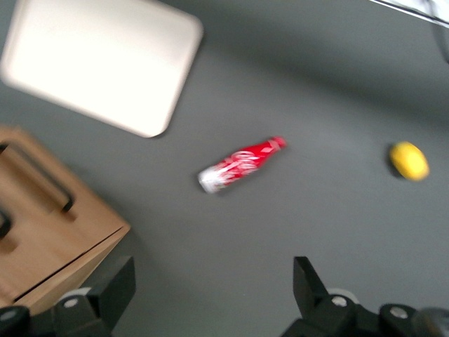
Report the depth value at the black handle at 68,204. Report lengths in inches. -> The camera is separated from the black handle at 68,204 by 19.5 inches.
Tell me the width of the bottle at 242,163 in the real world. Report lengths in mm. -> In reality, the bottle at 242,163 is 55 millimeters wide.
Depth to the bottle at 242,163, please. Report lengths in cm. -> The estimated depth of the bottle at 242,163 from the camera is 57.0 centimeters.
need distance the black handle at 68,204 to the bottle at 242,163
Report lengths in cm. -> Measured point to point, the black handle at 68,204 and the bottle at 242,163 are 34.1 centimeters apart.
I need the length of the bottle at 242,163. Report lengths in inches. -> The overall length of the bottle at 242,163 works out to 8.1 inches.
